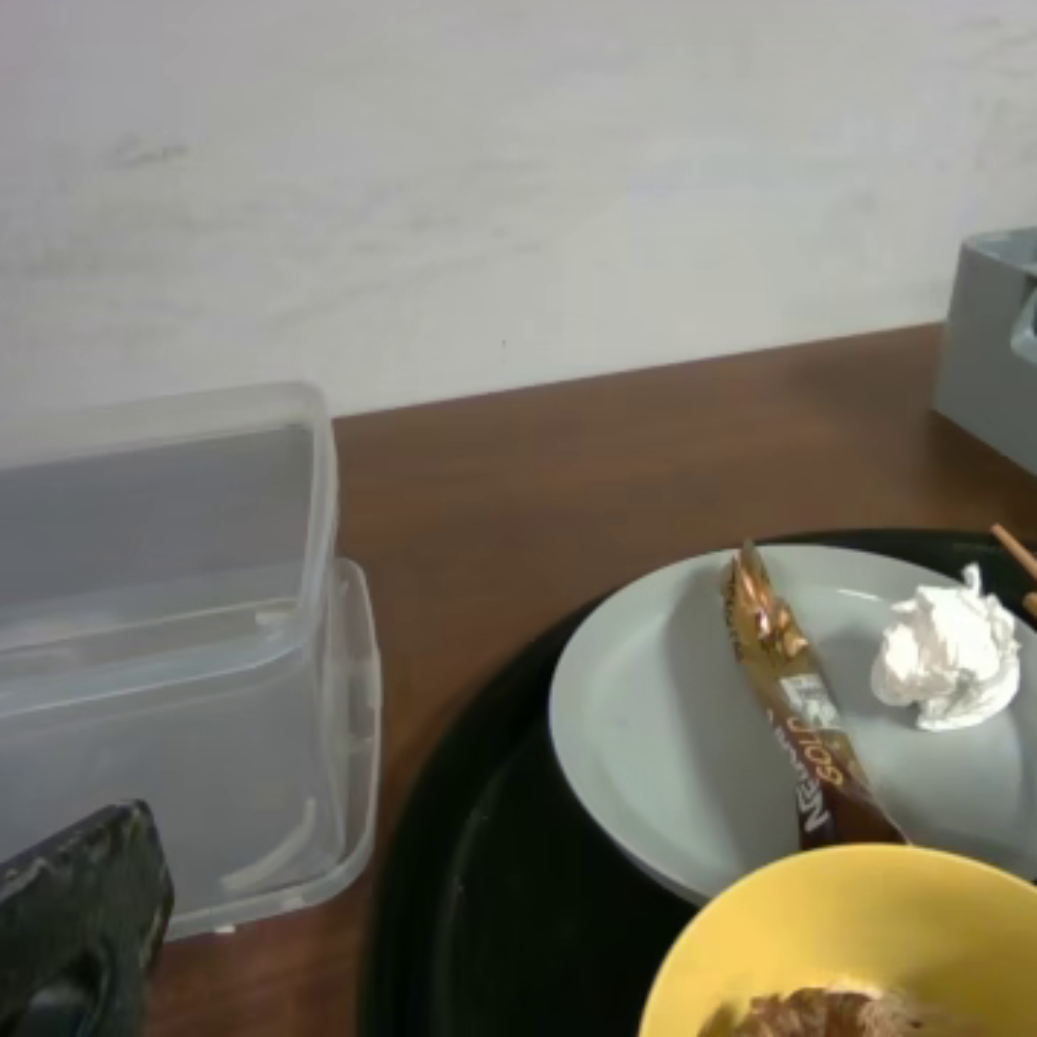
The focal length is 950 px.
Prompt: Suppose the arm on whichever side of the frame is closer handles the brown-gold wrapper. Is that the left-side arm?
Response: no

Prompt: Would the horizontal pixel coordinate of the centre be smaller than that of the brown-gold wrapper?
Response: yes

